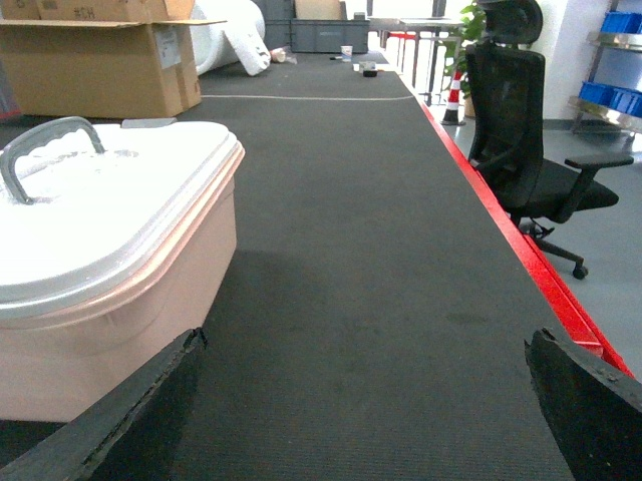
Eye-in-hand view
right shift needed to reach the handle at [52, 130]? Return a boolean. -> false
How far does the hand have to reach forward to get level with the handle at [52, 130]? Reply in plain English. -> The approach-axis offset between the TCP and the handle at [52, 130] is 10.3 in.
